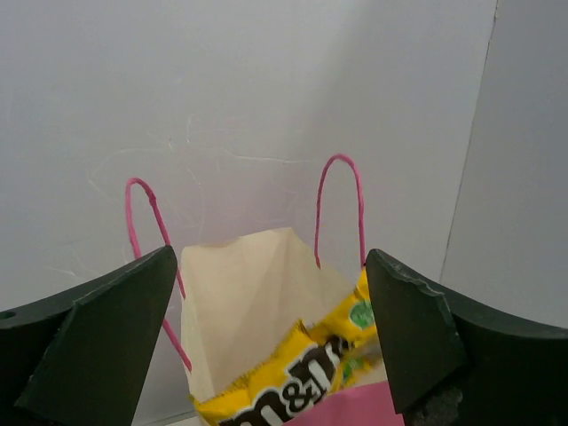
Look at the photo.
The distance between the lens and the spot at (x=459, y=82) is 49cm.
The distance from the camera to the spot at (x=211, y=82) is 37cm.
A straight line from the spot at (x=211, y=82) to the spot at (x=116, y=322) would be 32cm long.
Relative to the camera, the spot at (x=116, y=322) sits at a depth of 10cm.
Straight-line distance, the spot at (x=43, y=255) to the spot at (x=382, y=42): 46cm.
The z-distance from the camera to the spot at (x=453, y=151) is 53cm.
